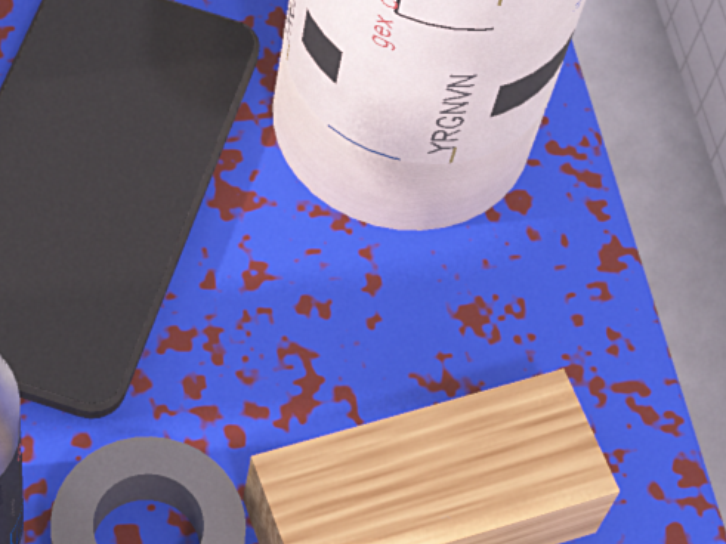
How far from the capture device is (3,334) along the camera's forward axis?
62.4 centimetres

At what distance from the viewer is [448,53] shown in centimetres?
58.8

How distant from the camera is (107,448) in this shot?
0.598 metres

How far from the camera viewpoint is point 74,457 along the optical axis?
616mm

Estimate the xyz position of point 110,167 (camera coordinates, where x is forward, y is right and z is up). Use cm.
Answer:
(65.9, -8.1, 3.4)

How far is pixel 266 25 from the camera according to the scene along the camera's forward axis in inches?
27.79

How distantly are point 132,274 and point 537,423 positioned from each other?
5.32 inches

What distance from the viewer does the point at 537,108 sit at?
64.2cm

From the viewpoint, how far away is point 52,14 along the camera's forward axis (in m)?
0.687

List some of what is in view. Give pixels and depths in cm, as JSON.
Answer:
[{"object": "block", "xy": [426, 495], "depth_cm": 59.1}, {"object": "phone", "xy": [90, 184], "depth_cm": 65.5}]

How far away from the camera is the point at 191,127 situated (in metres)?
0.671

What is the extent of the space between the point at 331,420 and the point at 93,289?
0.085 meters

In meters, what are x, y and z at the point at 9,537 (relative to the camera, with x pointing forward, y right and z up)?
(0.567, -0.098, -0.074)
